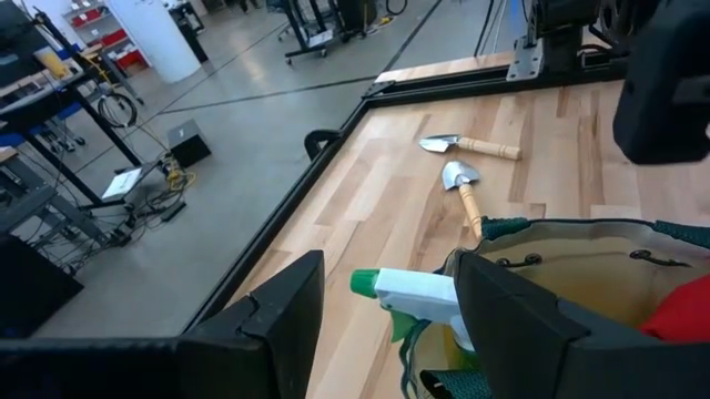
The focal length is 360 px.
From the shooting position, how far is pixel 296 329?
0.250ft

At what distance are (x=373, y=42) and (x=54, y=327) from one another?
3646 mm

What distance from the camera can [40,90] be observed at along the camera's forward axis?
2.408 metres

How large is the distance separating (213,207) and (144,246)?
52.2 cm

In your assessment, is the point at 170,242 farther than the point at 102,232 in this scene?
No

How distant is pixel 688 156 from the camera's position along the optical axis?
15.1 cm

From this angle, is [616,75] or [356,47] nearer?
[616,75]

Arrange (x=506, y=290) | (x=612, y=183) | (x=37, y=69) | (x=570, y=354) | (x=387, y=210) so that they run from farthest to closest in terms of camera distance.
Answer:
(x=37, y=69) > (x=387, y=210) > (x=612, y=183) > (x=506, y=290) > (x=570, y=354)

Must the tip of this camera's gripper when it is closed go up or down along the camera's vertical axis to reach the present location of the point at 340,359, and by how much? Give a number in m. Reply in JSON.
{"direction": "down", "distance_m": 0.137}

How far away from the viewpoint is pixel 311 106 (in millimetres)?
3184

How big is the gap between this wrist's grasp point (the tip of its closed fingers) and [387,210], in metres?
0.393

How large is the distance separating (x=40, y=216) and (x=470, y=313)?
3325 millimetres

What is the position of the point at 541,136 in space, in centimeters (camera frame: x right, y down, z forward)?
(25.9, -9.3, 50.3)

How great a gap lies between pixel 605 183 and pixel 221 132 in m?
3.543

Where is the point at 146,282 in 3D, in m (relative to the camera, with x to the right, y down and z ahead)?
(-1.249, 0.470, 2.110)

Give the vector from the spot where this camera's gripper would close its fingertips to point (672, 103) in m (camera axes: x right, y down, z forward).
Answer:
(0.112, -0.058, 0.029)

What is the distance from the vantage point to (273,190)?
2.375m

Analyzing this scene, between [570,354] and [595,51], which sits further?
[595,51]

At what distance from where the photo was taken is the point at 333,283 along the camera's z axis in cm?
43.4

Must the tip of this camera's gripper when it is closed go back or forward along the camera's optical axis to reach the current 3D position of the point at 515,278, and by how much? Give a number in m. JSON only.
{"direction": "back", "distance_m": 0.025}

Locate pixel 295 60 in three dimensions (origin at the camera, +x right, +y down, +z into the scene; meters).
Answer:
(-0.769, -1.753, 4.410)

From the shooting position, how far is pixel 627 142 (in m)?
0.153

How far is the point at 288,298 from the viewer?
0.240ft

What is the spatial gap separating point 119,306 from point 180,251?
1.431ft

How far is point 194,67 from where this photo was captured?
5.332m

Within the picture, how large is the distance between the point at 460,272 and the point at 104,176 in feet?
13.709

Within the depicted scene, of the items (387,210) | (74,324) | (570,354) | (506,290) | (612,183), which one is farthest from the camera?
(74,324)
